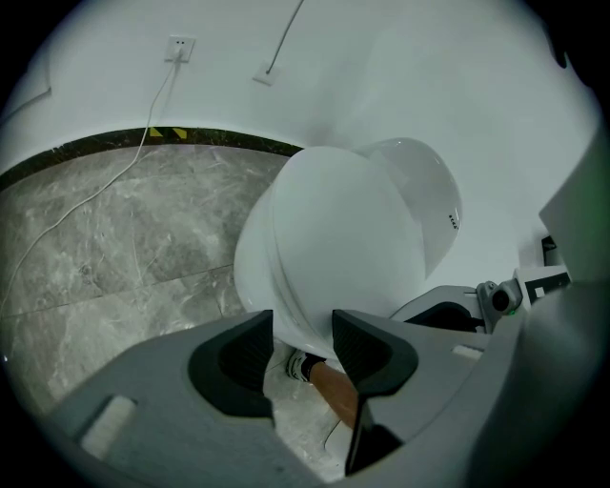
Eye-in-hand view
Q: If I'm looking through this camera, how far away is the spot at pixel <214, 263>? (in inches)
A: It's about 18 in away.
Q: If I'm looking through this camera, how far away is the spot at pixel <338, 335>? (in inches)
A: It's about 3 in away.
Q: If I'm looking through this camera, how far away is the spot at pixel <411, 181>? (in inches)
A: It's about 15 in away.
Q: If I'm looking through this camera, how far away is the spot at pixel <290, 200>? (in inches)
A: It's about 5 in away.
